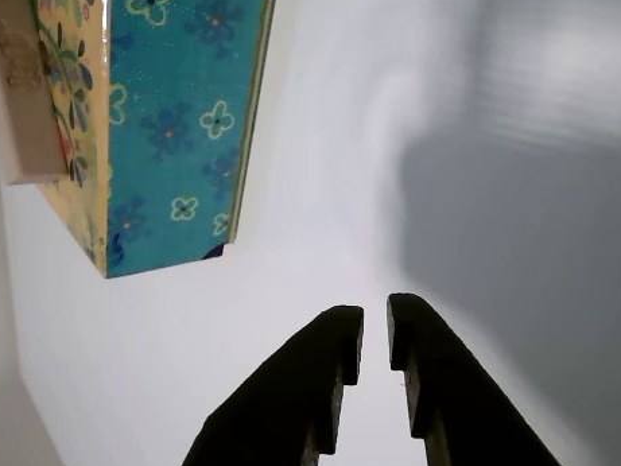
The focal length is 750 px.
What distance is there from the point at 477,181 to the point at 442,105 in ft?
0.063

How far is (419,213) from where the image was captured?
0.177m

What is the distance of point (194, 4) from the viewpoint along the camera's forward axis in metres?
0.178

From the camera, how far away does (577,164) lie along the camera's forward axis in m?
0.140

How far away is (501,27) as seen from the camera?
0.146m

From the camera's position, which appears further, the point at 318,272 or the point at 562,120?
the point at 318,272

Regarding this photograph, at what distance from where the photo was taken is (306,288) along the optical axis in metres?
0.219

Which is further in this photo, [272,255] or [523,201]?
[272,255]

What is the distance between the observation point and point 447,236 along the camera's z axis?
17.1cm

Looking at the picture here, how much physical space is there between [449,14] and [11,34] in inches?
5.19

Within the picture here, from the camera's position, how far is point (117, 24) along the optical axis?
0.540 ft

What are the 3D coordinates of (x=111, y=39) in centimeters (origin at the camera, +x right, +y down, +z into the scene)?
(-4.9, -4.7, 16.6)

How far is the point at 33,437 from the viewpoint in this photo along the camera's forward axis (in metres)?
0.668

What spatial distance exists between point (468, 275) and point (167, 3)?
9.9 centimetres

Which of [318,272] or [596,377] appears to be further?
[318,272]

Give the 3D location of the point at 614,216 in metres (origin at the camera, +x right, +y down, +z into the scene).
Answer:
(0.059, -0.004, 0.135)

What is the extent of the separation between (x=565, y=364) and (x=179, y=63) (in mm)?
121

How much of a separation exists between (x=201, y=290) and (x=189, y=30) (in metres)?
0.115

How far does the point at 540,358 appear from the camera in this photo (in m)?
0.154

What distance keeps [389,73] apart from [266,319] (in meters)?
0.098

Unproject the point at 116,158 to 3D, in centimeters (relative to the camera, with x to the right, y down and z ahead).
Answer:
(-5.2, -2.0, 19.0)
